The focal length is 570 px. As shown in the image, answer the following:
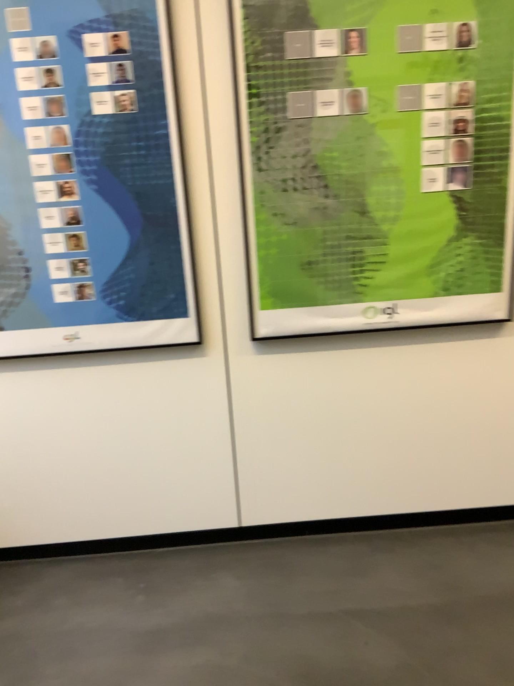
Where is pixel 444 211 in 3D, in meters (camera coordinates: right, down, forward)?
(0.62, -0.41, 1.89)

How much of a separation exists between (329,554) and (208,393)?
2.52 feet

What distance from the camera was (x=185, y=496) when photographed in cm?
220

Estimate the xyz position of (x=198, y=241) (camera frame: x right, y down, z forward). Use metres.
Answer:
(-0.19, -0.31, 1.91)

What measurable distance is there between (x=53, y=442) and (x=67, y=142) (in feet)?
3.48

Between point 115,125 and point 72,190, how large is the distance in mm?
245

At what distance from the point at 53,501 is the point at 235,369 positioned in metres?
0.87

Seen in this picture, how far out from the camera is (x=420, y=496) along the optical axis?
2242 millimetres

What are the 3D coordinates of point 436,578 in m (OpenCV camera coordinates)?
(0.63, 0.85, 2.01)

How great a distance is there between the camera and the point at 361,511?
7.41ft

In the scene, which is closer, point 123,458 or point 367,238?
point 367,238

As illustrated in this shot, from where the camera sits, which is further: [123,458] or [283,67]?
[123,458]

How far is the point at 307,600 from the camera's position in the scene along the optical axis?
1.94m

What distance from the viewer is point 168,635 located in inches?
71.9

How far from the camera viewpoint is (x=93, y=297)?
6.35ft

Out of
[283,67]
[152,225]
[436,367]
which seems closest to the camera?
[283,67]

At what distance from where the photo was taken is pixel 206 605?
6.36 ft

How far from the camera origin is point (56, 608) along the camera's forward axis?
1.97 metres

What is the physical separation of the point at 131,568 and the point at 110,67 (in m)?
1.73

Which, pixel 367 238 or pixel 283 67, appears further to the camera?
pixel 367 238

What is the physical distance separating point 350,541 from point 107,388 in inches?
43.5

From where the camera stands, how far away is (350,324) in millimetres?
1999

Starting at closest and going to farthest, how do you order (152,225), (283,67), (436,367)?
1. (283,67)
2. (152,225)
3. (436,367)
